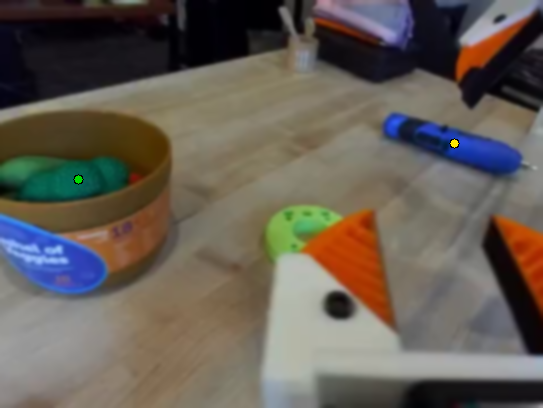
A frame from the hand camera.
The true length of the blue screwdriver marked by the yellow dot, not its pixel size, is 21 cm.
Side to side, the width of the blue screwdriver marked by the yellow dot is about 5 cm.
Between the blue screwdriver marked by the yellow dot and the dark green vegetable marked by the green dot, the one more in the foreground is the dark green vegetable.
